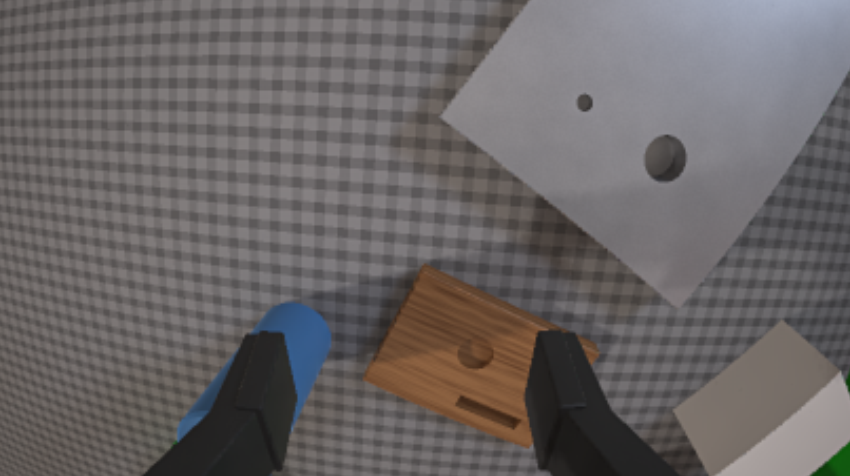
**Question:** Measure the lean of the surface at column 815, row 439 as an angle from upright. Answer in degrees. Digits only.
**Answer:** 90

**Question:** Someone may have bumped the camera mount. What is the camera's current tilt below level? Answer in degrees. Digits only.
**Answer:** 72

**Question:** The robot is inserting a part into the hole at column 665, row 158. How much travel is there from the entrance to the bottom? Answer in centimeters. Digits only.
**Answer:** 1

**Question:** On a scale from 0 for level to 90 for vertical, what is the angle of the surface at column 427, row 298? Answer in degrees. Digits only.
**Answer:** 0

